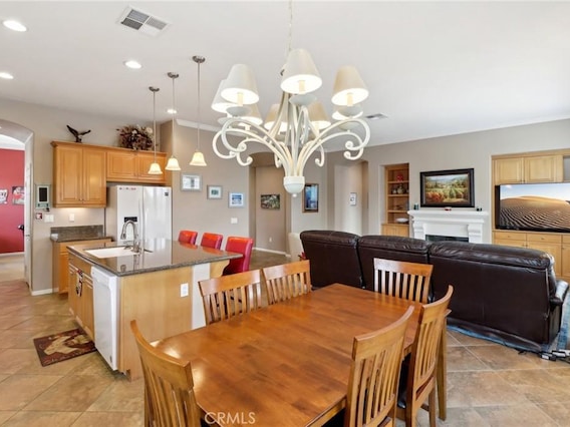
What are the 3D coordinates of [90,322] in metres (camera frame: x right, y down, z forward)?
(-1.80, 1.01, 2.98)

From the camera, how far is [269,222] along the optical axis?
9.09 m

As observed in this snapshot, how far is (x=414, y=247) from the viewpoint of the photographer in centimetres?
329

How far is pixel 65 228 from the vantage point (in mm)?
5123

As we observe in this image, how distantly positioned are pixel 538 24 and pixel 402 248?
2301 millimetres

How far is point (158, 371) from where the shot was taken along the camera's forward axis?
3.17ft

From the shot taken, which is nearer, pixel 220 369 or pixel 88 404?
pixel 220 369

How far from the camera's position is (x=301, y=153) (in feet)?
6.65

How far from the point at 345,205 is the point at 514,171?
419 cm

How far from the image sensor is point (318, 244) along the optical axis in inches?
168

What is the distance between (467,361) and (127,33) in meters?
4.17

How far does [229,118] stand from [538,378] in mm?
3060

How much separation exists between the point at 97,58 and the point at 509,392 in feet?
15.6

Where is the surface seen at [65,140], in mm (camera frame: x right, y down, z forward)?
(-3474, -1157, 5107)

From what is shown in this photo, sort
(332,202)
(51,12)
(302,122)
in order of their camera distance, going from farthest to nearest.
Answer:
(332,202) > (51,12) > (302,122)

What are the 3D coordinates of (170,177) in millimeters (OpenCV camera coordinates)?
(-2054, -640, 5685)

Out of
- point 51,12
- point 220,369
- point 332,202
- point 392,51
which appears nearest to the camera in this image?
point 220,369

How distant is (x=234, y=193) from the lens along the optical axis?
639cm

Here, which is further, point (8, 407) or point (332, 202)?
point (332, 202)

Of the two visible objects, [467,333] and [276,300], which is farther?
[467,333]

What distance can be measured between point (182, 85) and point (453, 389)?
426cm

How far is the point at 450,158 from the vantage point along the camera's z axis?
20.9ft

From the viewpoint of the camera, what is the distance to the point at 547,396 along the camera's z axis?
215 cm
